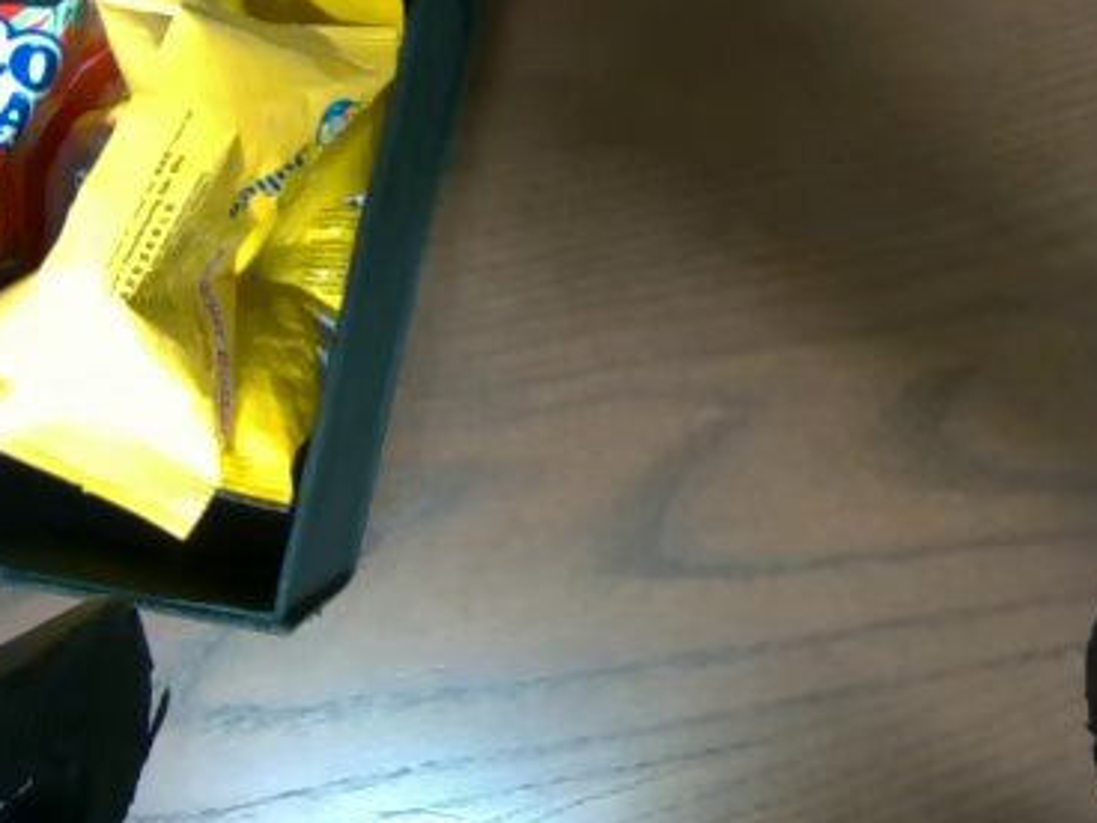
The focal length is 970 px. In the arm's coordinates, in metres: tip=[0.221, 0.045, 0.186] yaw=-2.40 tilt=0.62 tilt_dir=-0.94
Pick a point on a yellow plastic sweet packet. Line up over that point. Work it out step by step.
Yellow plastic sweet packet: pixel (84, 377)
Where the gripper would land: (550, 551)
Gap right in the picture ≈ -0.097 m
Gap up in the picture ≈ 0.038 m
Picture right, in the arm's axes = (cos(yaw), sin(yaw)) = (cos(-2.40), sin(-2.40)) = (-0.737, -0.675)
Picture up, in the arm's axes = (-sin(yaw), cos(yaw)) = (0.675, -0.737)
Move = gap right × picture right + gap up × picture up = -0.097 × (-0.737, -0.675) + 0.038 × (0.675, -0.737) = (0.097, 0.037) m
New position = tip + move = (0.221, 0.045) + (0.097, 0.037) = (0.318, 0.082) m
Length of the move = √(0.097² + 0.037²) = 0.104 m
Lined up before moving (within 0.02 m)? 0.104 ≥ 0.02, so no
